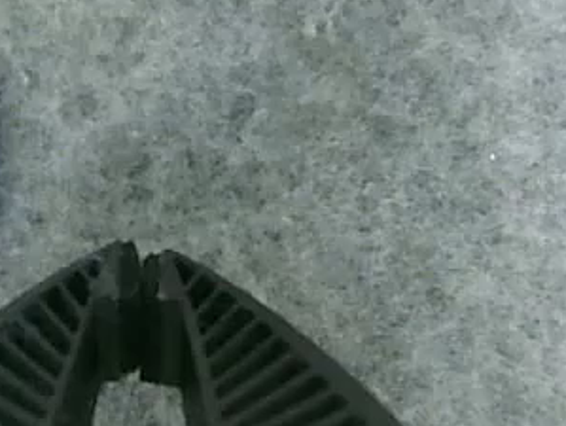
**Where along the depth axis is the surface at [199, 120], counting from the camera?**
5.5 inches.

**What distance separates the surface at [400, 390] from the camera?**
5.6 inches.

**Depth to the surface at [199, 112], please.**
5.5 inches.

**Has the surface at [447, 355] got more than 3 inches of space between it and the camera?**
Yes.

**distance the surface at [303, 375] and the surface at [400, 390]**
1.7 inches.

